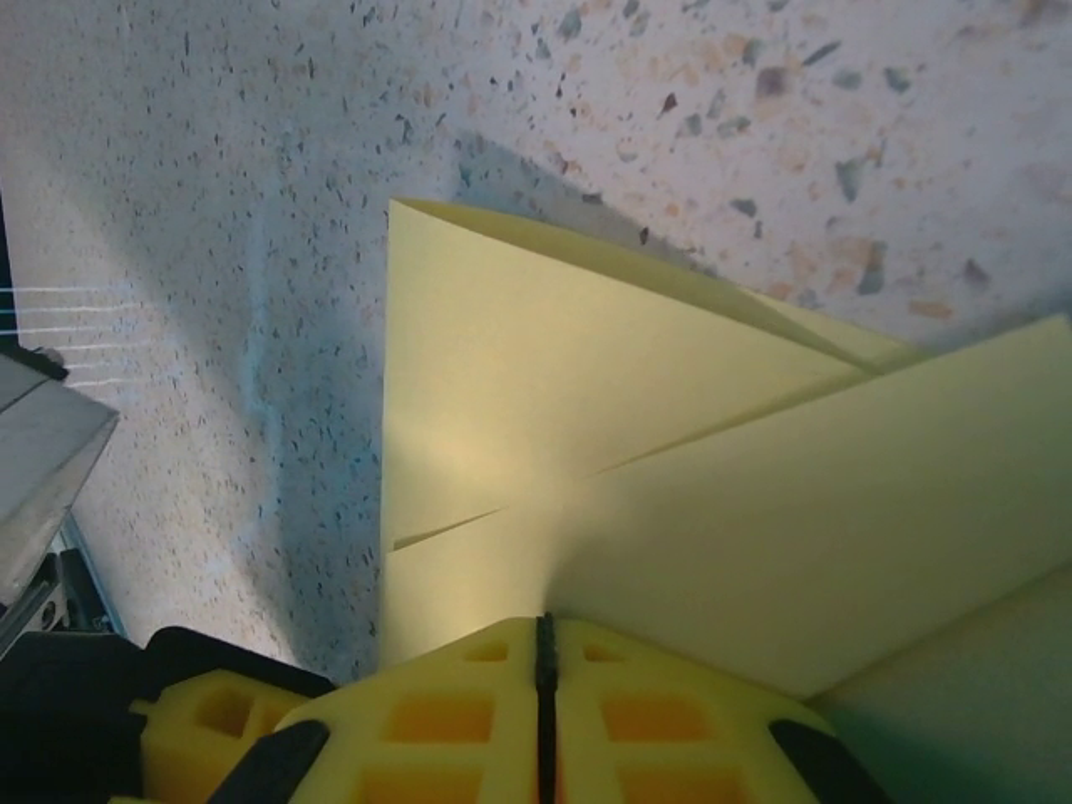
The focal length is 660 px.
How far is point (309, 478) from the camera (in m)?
0.15
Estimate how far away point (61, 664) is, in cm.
11.5
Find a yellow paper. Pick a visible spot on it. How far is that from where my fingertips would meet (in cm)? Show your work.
Where the fingertips would meet: pixel (548, 652), depth ≈ 9.3 cm
Yellow paper: pixel (788, 548), depth ≈ 6.6 cm
Ahead = object depth - fingertip depth = 6.6 - 9.3 = -2.7 cm
Right of the fingertips ≈ 2.4 cm
Down from the fingertips ≈ -2.0 cm
Distance = √(ahead² + right² + down²) = √((-2.7)² + 2.4² + (-2.0)²) = 4.1 cm
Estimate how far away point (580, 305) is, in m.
0.08
